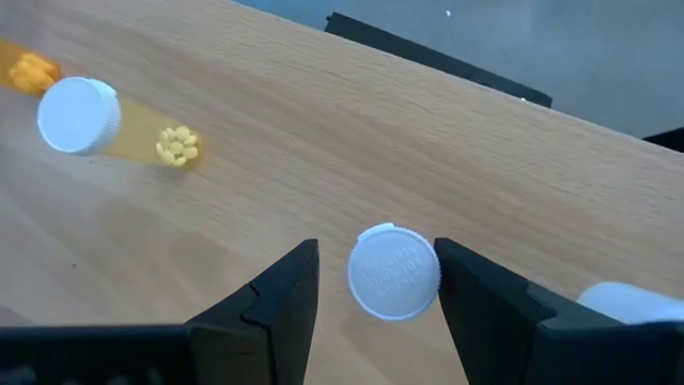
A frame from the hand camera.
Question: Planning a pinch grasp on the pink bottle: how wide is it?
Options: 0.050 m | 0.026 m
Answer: 0.026 m

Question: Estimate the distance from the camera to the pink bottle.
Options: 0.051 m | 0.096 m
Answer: 0.096 m

